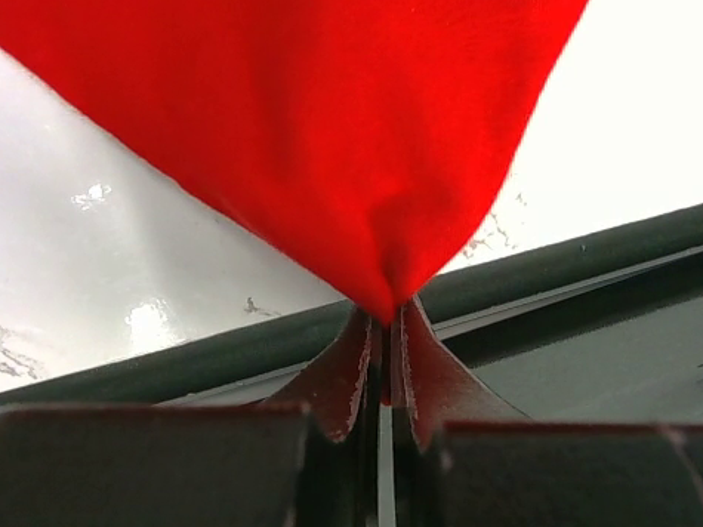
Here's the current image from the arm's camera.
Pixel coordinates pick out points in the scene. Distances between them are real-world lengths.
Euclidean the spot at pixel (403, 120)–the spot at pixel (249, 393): 3 in.
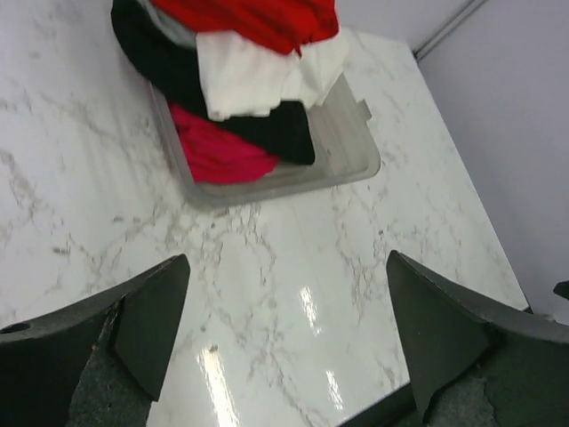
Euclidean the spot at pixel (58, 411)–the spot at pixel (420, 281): 4 in.
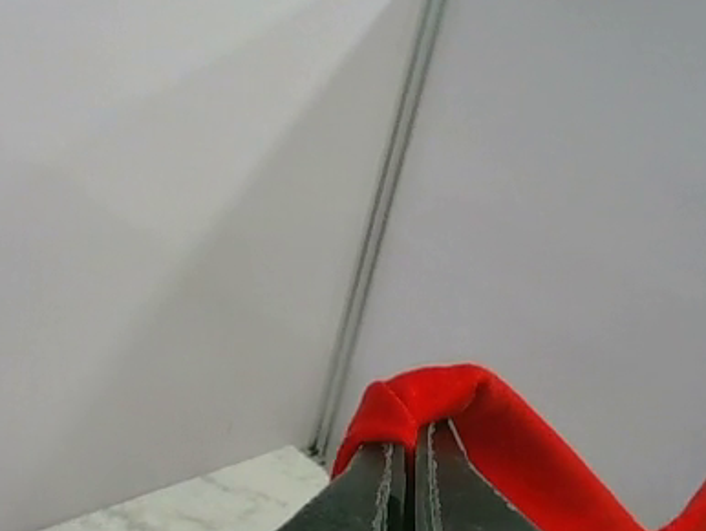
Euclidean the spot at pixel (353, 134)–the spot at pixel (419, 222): 7 in.
